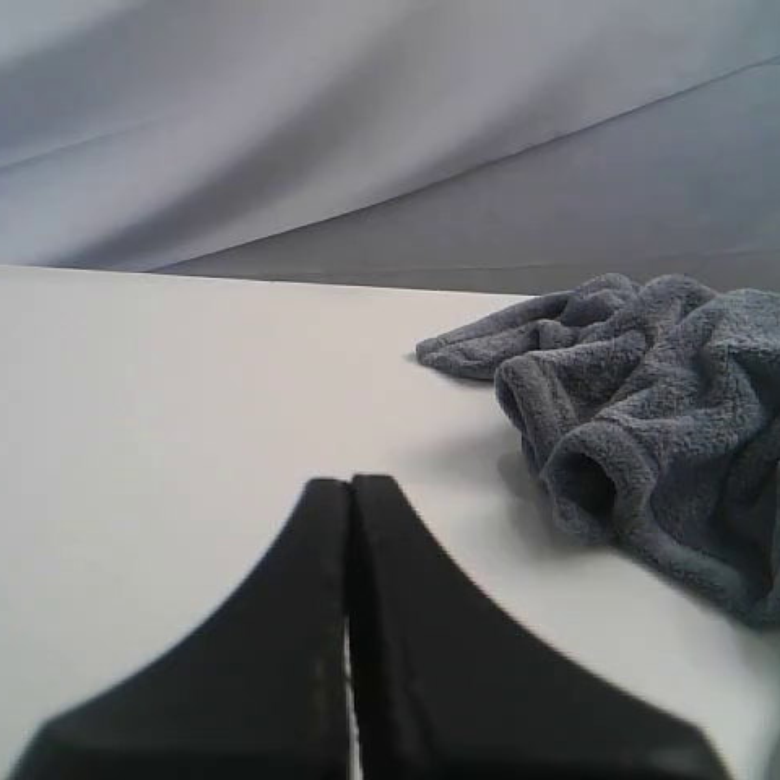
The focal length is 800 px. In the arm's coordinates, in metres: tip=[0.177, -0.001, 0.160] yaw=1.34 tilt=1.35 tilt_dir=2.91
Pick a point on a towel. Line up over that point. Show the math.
Towel: pixel (686, 431)
Going straight down, the gripper lands: below the picture
Gap right in the picture: about 0.153 m
Gap up in the picture: about 0.193 m
Picture right, in the arm's axes = (cos(yaw), sin(yaw)) = (cos(1.34), sin(1.34)) = (0.229, 0.973)
Picture up, in the arm's axes = (-sin(yaw), cos(yaw)) = (-0.973, 0.229)
Move = gap right * picture right + gap up * picture up = 0.153 * (0.229, 0.973) + 0.193 * (-0.973, 0.229) = (-0.153, 0.193) m
Goal = tip + move = (0.177, -0.001) + (-0.153, 0.193) = (0.024, 0.192) m
Distance to move = sqrt((-0.153)^2 + 0.193^2) = 0.246 m
Already lined up (within 0.02 m)? 0.246 >= 0.02, so no
